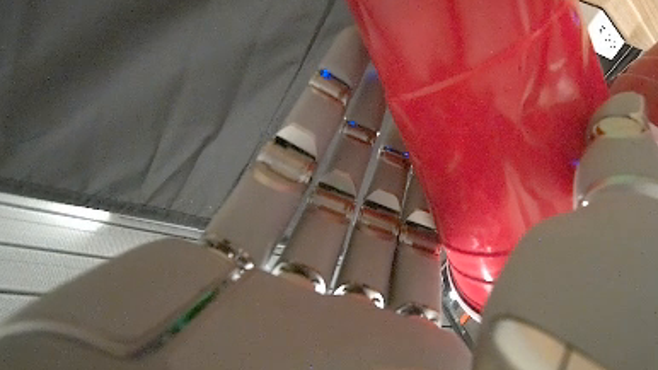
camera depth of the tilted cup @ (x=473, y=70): 9.2 cm
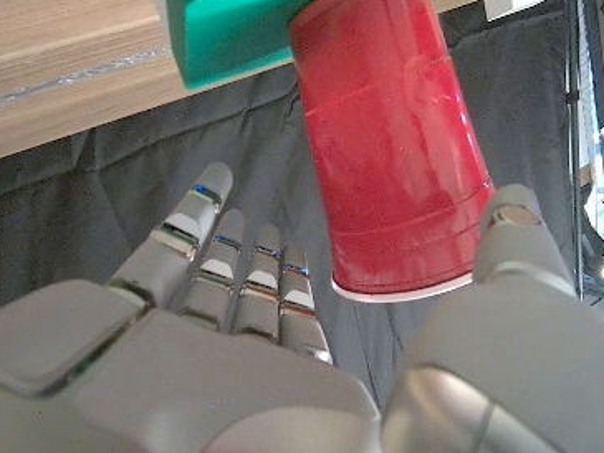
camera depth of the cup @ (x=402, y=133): 15.5 cm
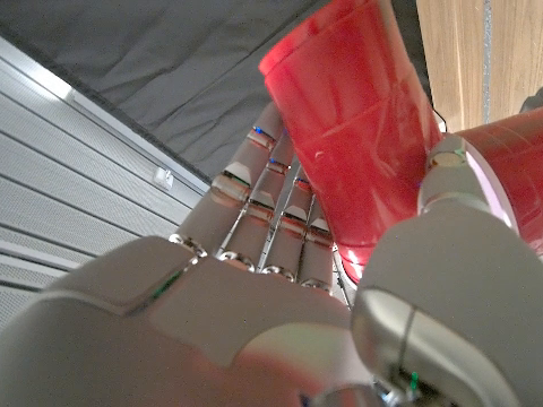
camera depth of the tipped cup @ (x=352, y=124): 9.4 cm
